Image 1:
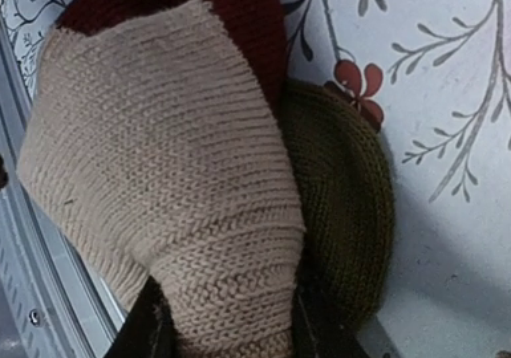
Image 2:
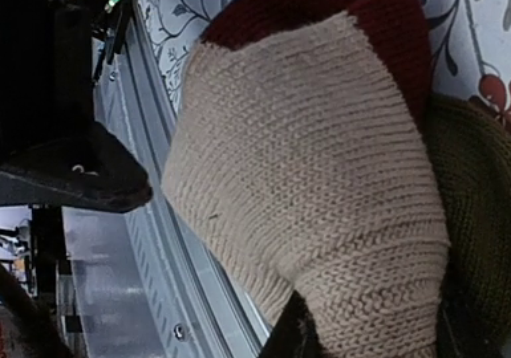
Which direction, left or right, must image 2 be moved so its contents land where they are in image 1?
Left

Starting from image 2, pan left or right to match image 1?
Right

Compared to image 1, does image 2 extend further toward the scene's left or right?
Left

